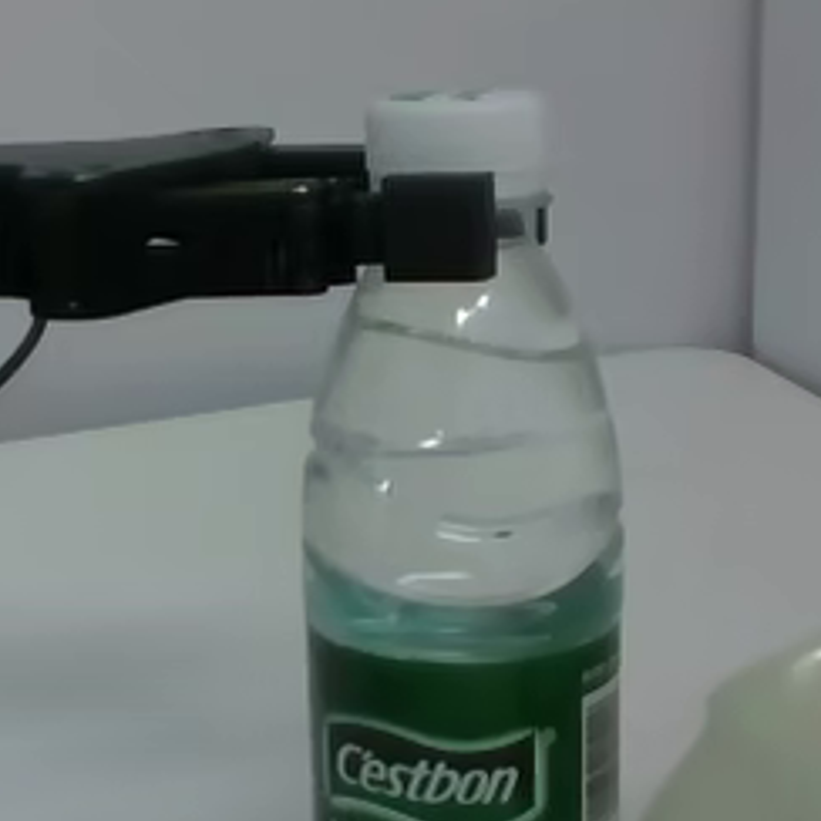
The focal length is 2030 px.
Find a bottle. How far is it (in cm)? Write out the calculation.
Location: (462, 489)
Edge pixels: (307, 588), (620, 588)
Apparent span = 620 - 307 = 313 px
Real span: about 5.5 cm
Depth = focal length * real span / apparent span = 2030 * 5.5 / 313 = 35.7 cm
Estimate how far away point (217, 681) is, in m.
0.584
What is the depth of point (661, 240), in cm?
82.8
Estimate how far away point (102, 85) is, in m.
0.754
